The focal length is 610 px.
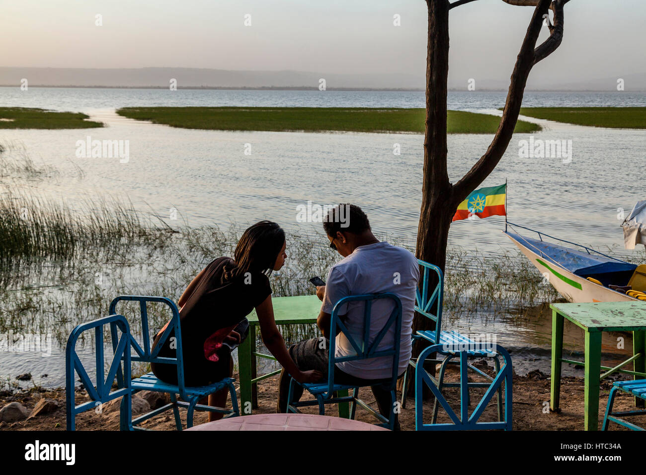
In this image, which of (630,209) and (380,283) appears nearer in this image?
(380,283)

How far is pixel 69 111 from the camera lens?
2594 inches

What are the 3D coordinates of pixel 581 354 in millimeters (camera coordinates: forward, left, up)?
(6488, -2771, -1254)

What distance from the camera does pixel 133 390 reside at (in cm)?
325

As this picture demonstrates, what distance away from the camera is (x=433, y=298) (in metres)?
4.20

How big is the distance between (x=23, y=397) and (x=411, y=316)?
3.64m

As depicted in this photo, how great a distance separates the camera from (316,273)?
9.34 metres

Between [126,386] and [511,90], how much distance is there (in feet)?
11.7

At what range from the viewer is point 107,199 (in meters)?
17.6

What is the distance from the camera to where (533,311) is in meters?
8.11

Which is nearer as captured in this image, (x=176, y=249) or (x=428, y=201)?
(x=428, y=201)

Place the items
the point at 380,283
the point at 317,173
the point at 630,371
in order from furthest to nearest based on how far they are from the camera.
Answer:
the point at 317,173, the point at 630,371, the point at 380,283

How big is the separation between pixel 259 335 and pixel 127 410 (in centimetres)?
385

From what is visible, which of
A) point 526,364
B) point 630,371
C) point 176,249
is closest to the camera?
point 630,371

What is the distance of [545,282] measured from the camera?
9109 millimetres

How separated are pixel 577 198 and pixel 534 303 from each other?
10.8m

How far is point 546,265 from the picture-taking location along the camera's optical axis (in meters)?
8.45

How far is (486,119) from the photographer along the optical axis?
2036 inches

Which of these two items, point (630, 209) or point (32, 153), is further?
point (32, 153)

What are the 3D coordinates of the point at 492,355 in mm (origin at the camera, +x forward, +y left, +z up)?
(2998, -840, -584)

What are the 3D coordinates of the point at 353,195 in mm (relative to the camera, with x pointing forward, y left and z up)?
(18797, -949, 1303)

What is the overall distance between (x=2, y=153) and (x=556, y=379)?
2502cm

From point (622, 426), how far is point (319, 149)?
28.7 m
